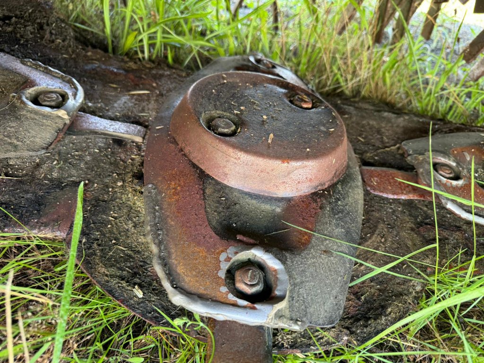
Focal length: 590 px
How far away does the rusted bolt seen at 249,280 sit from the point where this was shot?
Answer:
459 mm.
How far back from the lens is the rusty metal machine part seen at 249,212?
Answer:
508 mm.
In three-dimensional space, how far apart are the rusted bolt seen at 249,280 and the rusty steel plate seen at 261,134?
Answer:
134 mm.
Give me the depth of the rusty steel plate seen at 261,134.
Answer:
520 mm.
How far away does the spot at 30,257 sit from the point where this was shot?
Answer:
516 mm.
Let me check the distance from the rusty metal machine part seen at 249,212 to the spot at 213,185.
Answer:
40 mm.
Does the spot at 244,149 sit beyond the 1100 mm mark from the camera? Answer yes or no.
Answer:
No.
